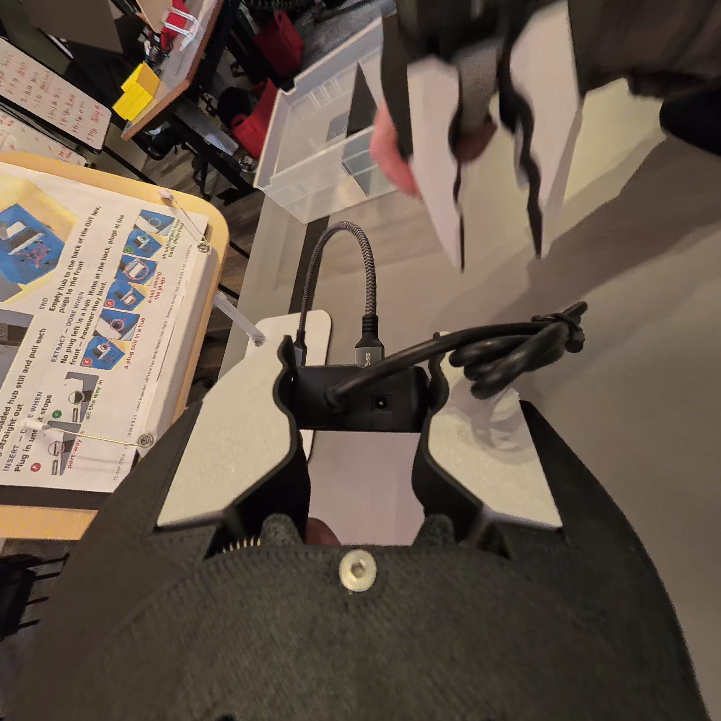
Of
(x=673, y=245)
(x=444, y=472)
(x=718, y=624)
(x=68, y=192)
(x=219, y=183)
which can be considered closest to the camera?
(x=444, y=472)

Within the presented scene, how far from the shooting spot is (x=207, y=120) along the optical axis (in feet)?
6.803

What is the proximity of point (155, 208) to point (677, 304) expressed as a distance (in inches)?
19.24

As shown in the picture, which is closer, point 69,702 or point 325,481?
point 69,702

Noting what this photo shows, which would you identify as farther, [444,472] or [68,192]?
[68,192]

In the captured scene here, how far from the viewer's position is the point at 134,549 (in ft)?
0.181

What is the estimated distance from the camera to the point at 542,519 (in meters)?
0.060

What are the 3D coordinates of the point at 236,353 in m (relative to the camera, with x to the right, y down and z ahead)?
(-0.213, -0.012, 0.517)

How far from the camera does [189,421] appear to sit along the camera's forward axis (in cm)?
8.2

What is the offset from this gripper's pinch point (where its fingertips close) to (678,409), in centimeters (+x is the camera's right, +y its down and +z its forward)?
(23.6, 4.7, 8.3)

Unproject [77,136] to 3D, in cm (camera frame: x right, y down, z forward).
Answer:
(-104.0, -82.2, 111.2)

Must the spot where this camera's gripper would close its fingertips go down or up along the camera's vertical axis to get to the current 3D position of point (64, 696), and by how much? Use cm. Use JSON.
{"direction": "down", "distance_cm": 5.5}

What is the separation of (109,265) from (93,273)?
16 mm

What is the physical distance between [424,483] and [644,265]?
0.321 m

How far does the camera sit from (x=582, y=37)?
5.26 inches

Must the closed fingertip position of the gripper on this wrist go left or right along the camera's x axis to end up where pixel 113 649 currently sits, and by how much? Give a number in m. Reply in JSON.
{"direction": "left", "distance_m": 0.034}

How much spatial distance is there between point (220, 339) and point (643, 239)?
2017 millimetres

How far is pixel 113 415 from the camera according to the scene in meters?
0.256

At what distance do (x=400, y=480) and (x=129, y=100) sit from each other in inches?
108.18

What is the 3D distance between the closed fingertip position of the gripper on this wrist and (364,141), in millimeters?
339

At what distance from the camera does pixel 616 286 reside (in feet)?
0.884

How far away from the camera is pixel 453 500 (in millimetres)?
66

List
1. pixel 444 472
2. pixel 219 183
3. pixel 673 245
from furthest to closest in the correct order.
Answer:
1. pixel 219 183
2. pixel 673 245
3. pixel 444 472

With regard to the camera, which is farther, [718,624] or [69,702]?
[718,624]

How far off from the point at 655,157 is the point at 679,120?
0.098 feet

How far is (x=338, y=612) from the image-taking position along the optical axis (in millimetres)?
44

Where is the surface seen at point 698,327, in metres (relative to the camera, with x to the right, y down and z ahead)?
(0.261, -0.026, 0.234)
